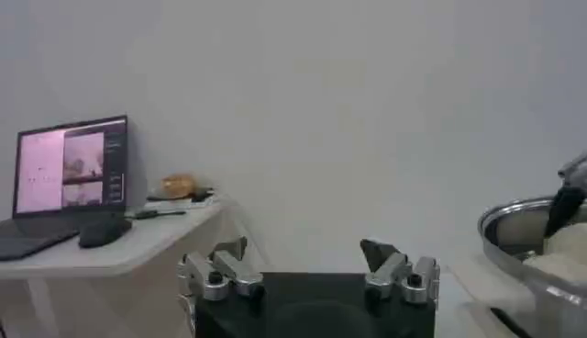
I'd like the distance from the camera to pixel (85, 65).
Looks like 33.0 inches.
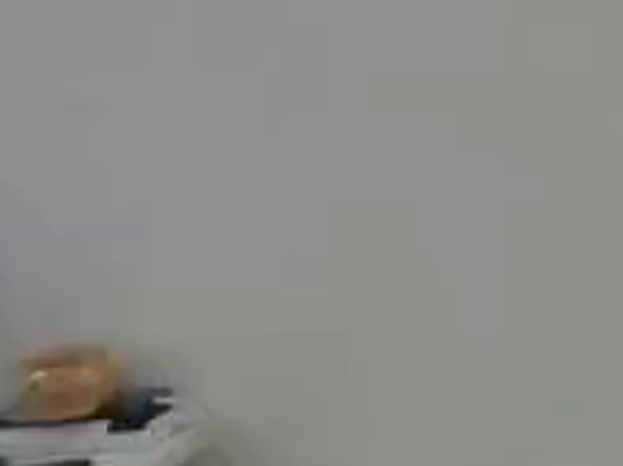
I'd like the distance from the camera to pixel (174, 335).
Looks like 31.2 inches.
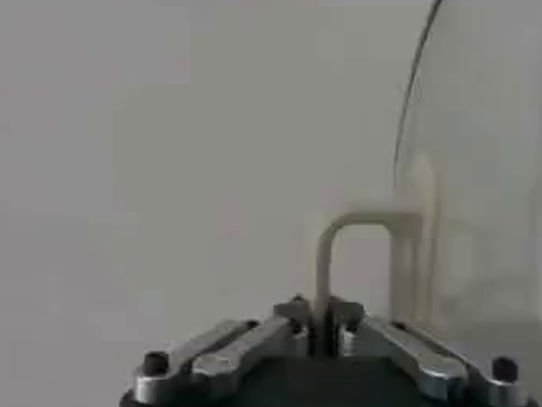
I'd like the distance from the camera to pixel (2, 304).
Looks like 29.4 inches.
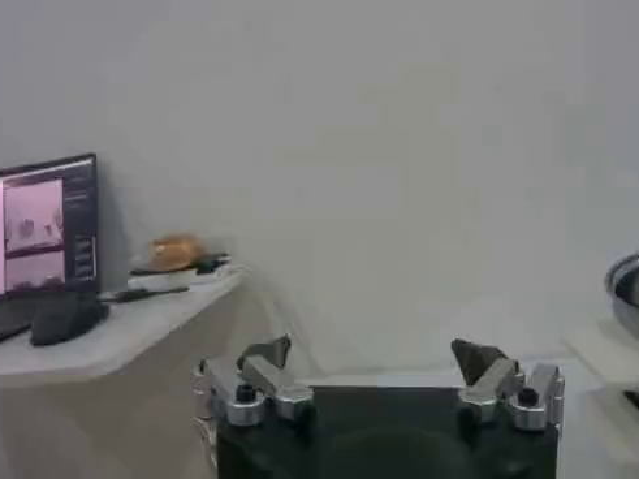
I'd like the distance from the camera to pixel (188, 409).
Looks like 34.4 inches.
